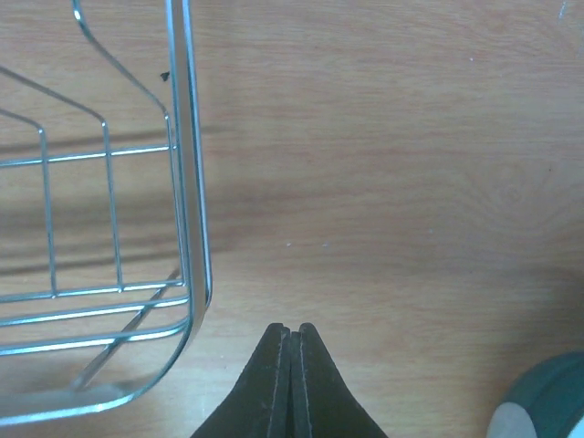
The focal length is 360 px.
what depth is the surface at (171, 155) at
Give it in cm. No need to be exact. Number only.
19
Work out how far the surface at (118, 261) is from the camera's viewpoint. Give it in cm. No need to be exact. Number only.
19
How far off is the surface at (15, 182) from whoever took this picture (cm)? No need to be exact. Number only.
19
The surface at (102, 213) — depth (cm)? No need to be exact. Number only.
19
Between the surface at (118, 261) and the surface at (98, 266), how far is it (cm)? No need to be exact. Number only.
1
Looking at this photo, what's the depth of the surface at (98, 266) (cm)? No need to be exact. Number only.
19
